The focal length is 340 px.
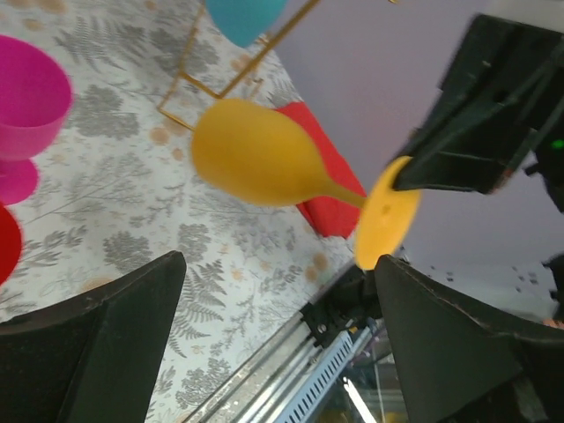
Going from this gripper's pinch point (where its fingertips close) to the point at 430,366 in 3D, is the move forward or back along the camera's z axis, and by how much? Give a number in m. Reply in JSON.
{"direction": "back", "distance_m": 0.057}

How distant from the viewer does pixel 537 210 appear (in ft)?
2.271

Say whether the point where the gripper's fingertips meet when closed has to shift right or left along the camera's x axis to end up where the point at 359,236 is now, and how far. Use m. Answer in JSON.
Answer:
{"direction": "right", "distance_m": 0.046}

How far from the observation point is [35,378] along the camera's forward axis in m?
0.060

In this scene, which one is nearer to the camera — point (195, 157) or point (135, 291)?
point (135, 291)

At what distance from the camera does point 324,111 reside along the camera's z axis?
86.8cm

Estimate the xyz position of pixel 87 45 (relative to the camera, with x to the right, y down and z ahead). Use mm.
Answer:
(-291, -253, 501)

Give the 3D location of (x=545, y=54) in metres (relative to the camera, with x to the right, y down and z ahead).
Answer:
(0.147, -0.091, 0.190)

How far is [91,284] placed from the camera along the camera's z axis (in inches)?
15.49

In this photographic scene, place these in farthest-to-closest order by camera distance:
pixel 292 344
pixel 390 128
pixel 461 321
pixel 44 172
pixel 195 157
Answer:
pixel 390 128
pixel 292 344
pixel 44 172
pixel 195 157
pixel 461 321

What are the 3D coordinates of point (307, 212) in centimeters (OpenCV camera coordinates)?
(4.7, -0.7, 67.6)

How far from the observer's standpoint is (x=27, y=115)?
323 millimetres

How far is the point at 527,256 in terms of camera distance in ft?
2.405

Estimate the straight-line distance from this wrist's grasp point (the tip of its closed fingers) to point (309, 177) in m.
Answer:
0.105

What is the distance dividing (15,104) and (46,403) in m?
0.354

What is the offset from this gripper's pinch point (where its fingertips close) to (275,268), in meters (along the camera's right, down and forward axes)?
(-0.011, 0.070, 0.433)

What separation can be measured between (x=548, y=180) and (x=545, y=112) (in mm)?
108

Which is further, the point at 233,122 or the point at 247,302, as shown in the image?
the point at 247,302

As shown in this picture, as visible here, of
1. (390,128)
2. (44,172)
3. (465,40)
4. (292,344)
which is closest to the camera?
(465,40)

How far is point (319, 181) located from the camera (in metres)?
0.242

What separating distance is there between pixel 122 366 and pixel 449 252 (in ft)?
2.832

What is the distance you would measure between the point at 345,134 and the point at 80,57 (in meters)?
0.582

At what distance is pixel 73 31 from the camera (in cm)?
49.6

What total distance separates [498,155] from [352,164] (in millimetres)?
666

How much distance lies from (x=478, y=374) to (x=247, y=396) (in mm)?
460

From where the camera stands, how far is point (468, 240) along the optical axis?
79.2 centimetres

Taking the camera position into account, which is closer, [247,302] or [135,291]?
[135,291]
